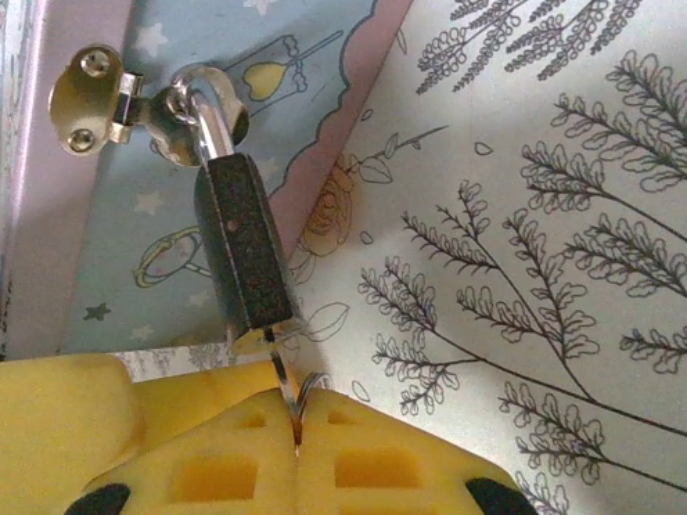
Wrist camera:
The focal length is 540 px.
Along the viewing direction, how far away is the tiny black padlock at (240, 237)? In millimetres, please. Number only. 85
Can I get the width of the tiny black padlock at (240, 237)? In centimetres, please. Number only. 1.2
